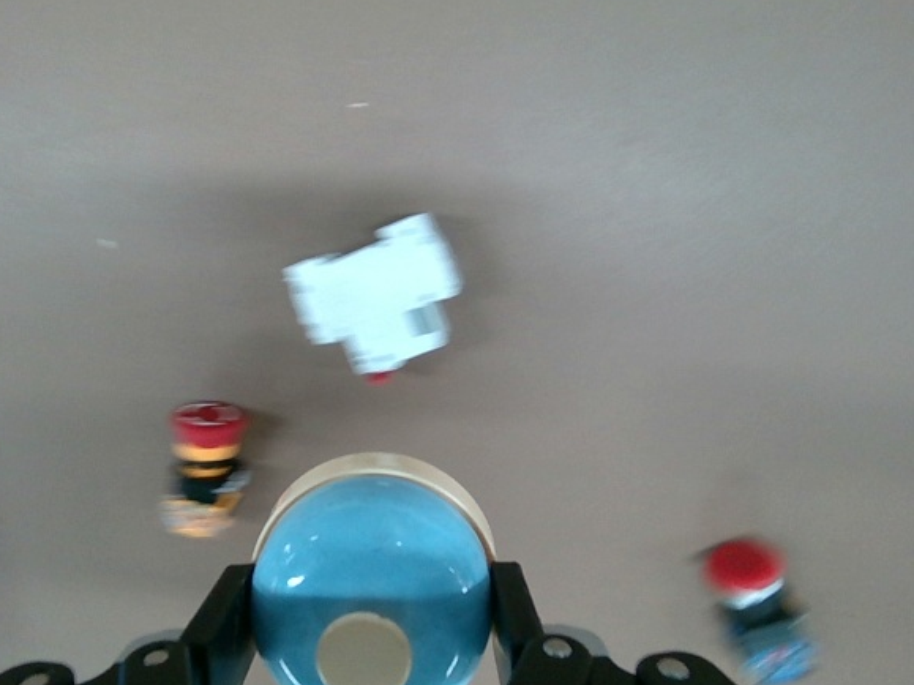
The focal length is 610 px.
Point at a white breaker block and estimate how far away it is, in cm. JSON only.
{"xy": [374, 294], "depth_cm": 30.7}
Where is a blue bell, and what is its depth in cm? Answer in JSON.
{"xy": [371, 594], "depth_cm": 12.5}
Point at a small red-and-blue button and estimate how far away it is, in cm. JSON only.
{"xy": [753, 605], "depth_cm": 33.5}
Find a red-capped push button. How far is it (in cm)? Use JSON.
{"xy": [206, 464], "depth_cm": 35.2}
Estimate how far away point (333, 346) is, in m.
0.35
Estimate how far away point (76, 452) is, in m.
0.39
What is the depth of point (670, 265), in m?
0.32
